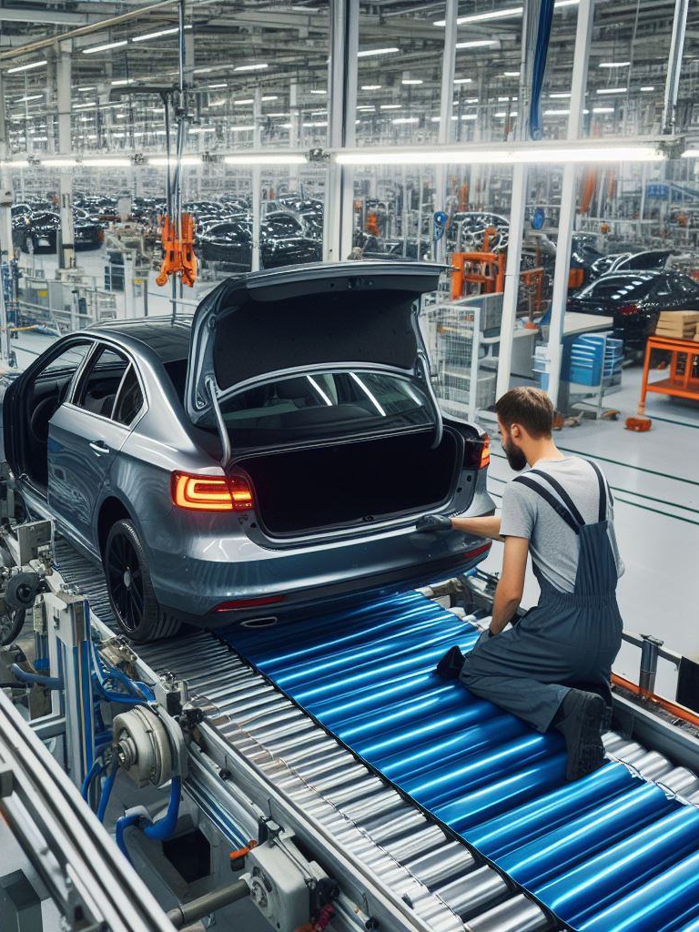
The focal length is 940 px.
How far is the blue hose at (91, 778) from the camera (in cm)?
344.7
